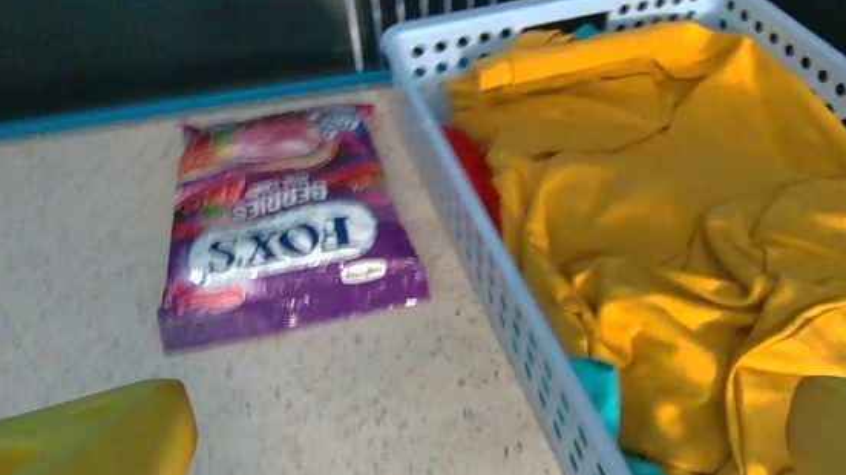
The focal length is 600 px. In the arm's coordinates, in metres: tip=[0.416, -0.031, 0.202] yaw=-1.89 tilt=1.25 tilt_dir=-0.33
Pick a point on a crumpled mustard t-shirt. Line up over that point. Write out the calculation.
Crumpled mustard t-shirt: at (708, 212)
Spot straight below the gripper: below the image
Error right in the image: about 0.107 m
Error up in the image: about 0.151 m
Image right, in the arm's axes = (cos(yaw), sin(yaw)) = (cos(-1.89), sin(-1.89)) = (-0.314, -0.949)
Image up, in the arm's axes = (-sin(yaw), cos(yaw)) = (0.949, -0.314)
Move = error right * image right + error up * image up = 0.107 * (-0.314, -0.949) + 0.151 * (0.949, -0.314) = (0.110, -0.149) m
New position = tip + move = (0.416, -0.031) + (0.110, -0.149) = (0.526, -0.180) m
Distance to move = sqrt(0.110^2 + (-0.149)^2) = 0.185 m
Lined up already (within 0.02 m)? 0.185 >= 0.02, so no
